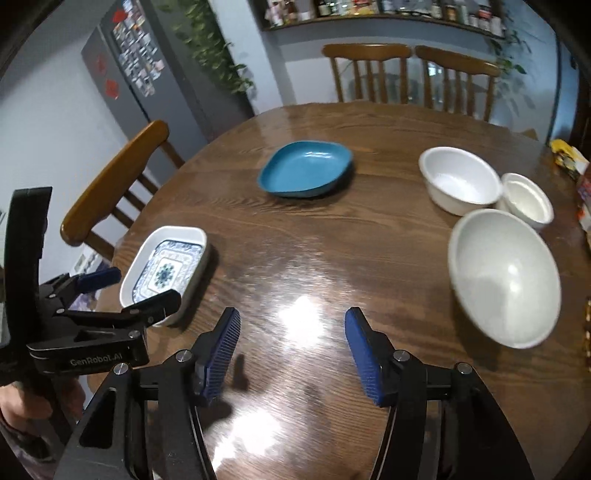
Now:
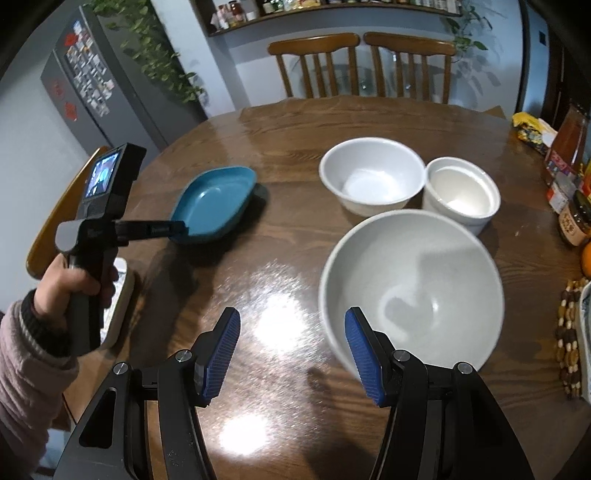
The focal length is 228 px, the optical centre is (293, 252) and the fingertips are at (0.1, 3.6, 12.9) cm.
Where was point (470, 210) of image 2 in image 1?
[531, 216]
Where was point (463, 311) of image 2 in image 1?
[532, 293]
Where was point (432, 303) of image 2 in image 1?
[510, 287]
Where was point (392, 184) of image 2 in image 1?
[470, 188]
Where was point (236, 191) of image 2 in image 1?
[331, 162]
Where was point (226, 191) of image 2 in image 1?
[320, 161]
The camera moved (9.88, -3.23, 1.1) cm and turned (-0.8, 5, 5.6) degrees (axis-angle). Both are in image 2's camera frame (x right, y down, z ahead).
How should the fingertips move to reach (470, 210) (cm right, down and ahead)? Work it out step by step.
In image 1: (531, 216)
Lens distortion: too large to triangulate
Depth by eye ≈ 18.7 cm
Right of the camera ≈ 18.9 cm
Down from the camera ≈ -4.5 cm
From the fingertips = (right, down, depth) - fingertips = (18.9, -4.5, 18.7) - (0.1, 3.6, 12.9) = (18.8, -8.1, 5.8) cm
Between the fingers? no
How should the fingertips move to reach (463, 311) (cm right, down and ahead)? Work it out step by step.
In image 1: (532, 293)
Lens distortion: too large to triangulate
Depth by eye ≈ 14.1 cm
Right of the camera ≈ 13.6 cm
Down from the camera ≈ 4.7 cm
From the fingertips = (right, down, depth) - fingertips = (13.6, 4.7, 14.1) - (0.1, 3.6, 12.9) = (13.5, 1.1, 1.2) cm
Between the fingers? no
